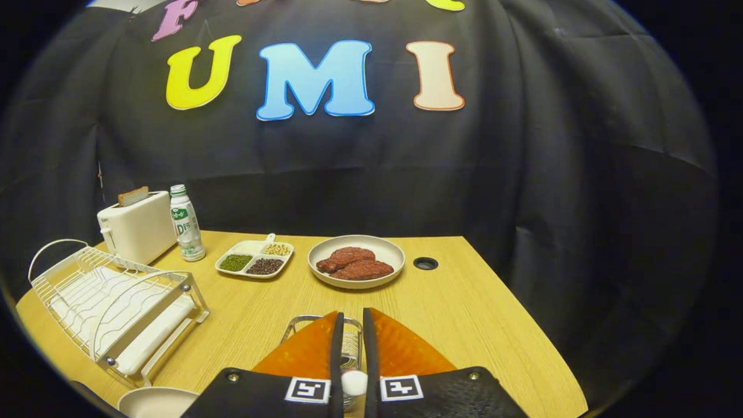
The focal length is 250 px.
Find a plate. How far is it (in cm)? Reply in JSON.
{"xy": [389, 254], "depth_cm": 55.8}
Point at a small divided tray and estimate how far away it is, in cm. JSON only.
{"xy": [249, 248], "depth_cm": 57.8}
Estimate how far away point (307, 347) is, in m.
0.095
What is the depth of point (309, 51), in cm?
62.0
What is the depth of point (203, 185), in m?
0.715
